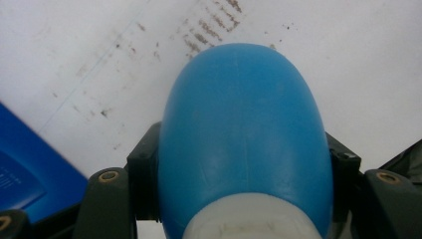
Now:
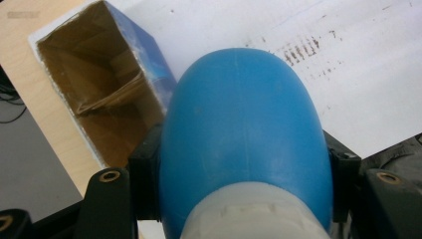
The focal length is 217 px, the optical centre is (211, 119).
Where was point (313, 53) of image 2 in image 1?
[233, 24]
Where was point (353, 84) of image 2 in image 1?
[322, 58]
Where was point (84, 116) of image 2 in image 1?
out of view
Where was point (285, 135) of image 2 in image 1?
moved
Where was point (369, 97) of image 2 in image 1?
[357, 73]
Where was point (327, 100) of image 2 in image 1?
hidden
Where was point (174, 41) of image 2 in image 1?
[5, 73]
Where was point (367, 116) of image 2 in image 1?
[360, 106]
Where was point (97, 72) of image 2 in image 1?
out of view
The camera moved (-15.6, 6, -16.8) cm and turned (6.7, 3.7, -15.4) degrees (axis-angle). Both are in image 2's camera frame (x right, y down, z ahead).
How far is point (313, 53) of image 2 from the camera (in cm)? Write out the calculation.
In image 1: (233, 24)
Lens distortion: small
With the camera's turn undone = (233, 24) rotated by (-6.7, -3.7, 15.4) degrees = (238, 60)
Parallax in x = 238 - 313 = -75 px
Pixels from centre = 238 - 211 = 27 px
Depth = (focal length · move right - pixels from centre · move ahead) / parallax = (217 · (-15.6) - 27 · (-16.8)) / (-75) = (-3385.2 - (-453.6)) / (-75) = -2931.6 / (-75) = 39.1 cm
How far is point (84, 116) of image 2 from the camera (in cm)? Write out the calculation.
In image 1: out of view, so can't triangulate
Depth by eye ≈ 26.9 cm
